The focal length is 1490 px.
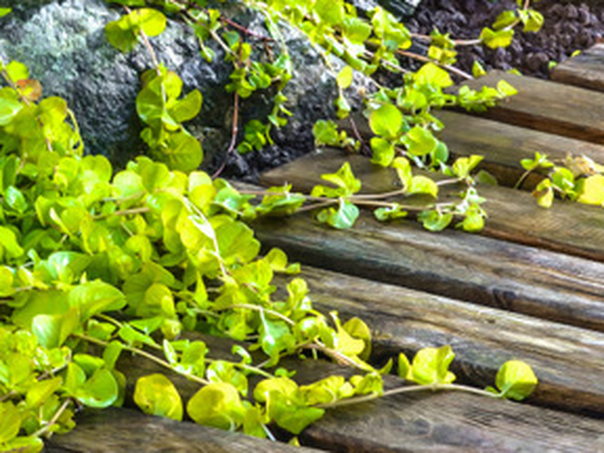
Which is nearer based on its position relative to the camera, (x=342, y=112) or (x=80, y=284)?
(x=80, y=284)

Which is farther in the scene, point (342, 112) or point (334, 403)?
point (342, 112)

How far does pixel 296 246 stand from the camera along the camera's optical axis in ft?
7.85

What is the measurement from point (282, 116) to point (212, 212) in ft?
1.56

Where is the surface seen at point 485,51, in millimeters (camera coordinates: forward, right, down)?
(3320, 402, -385)

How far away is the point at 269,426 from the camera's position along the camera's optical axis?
195cm

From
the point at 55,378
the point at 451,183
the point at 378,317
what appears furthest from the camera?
the point at 451,183

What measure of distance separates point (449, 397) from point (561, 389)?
15 cm

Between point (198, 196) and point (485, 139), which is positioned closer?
point (198, 196)

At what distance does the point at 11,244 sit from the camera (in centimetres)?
206

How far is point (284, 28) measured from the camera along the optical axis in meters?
2.77

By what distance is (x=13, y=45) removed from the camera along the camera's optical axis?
2.45m

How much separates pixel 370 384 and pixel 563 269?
0.55 metres

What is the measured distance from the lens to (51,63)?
2.47 metres

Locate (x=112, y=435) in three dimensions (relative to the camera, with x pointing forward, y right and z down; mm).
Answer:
(1845, -237, 260)

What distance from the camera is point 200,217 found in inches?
81.9

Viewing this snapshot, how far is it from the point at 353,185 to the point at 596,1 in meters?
1.36

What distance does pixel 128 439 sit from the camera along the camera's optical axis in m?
1.84

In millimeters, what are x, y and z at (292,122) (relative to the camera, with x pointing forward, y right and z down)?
(2822, -19, -196)

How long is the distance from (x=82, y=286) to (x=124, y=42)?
736 millimetres

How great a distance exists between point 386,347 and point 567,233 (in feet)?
1.76

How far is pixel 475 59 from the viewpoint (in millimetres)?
3241

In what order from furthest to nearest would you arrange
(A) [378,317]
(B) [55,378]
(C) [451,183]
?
(C) [451,183], (A) [378,317], (B) [55,378]
